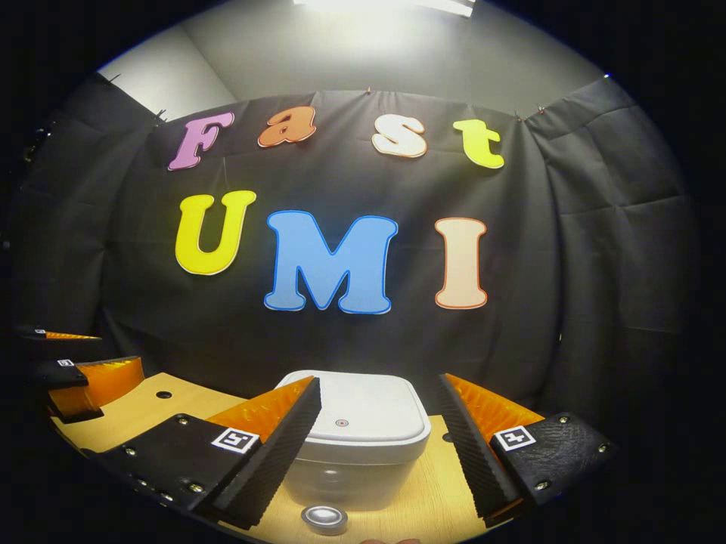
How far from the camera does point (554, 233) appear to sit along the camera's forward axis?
61.7 cm

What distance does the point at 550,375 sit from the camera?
55.1 centimetres

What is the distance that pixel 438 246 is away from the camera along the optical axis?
2.086ft

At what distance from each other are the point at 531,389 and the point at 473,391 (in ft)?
2.647

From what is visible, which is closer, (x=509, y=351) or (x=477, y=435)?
(x=477, y=435)

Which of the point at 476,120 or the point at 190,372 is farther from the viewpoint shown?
the point at 476,120

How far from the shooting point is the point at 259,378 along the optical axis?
57.7cm

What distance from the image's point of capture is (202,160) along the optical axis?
0.582m

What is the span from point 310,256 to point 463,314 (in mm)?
451

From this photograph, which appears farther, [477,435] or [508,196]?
[508,196]

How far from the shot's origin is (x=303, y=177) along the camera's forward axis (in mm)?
609

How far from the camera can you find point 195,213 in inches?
22.93

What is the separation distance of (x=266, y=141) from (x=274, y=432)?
796mm

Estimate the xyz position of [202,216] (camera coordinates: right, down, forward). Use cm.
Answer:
(-47.8, -18.8, 58.5)

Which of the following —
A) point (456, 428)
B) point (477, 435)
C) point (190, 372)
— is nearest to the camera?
point (477, 435)

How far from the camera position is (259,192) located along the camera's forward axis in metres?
0.600

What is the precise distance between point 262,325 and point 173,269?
35.8 centimetres

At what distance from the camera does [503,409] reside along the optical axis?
0.083m

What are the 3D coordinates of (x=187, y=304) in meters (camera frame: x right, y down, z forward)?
(-0.517, 0.104, 0.570)

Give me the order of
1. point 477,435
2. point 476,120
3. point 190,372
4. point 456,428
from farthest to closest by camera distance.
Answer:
point 476,120, point 190,372, point 456,428, point 477,435

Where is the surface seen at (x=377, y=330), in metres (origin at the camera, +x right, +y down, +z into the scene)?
(0.037, 0.171, 0.608)

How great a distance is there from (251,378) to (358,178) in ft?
2.289

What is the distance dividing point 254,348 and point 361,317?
311mm
